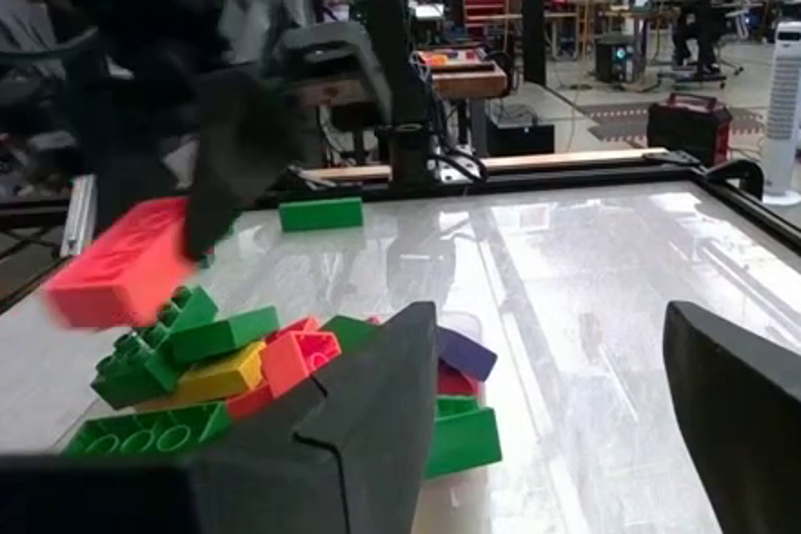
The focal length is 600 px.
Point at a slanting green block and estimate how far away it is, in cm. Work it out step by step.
Pixel: (311, 215)
Opposite edges: (280, 218), (360, 211)
Apparent size = sqrt((360 - 280)^2 + (218 - 211)^2) = 80 px
Real size ≈ 8.8 cm
Depth = focal length * real size / apparent size = 600 * 8.8 / 80 = 66.0 cm
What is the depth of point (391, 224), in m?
0.688
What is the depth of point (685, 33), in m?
4.404
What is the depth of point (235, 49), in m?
0.276
